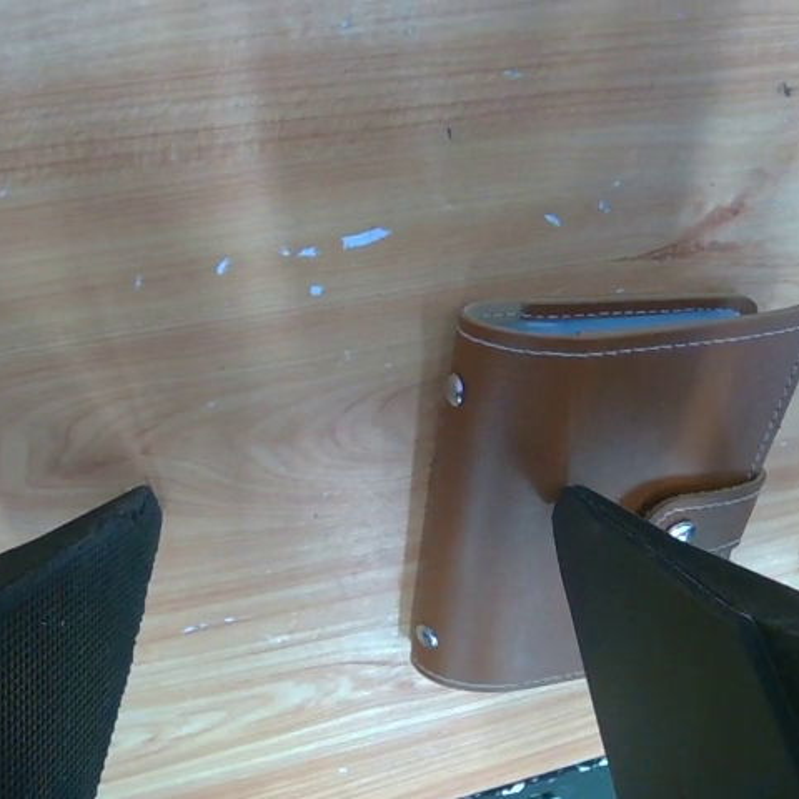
the card holder near (x=621, y=398) side relative to gripper (left/right) - right
fingertips to the card holder near (x=621, y=398) along approach axis - 1.3 centimeters
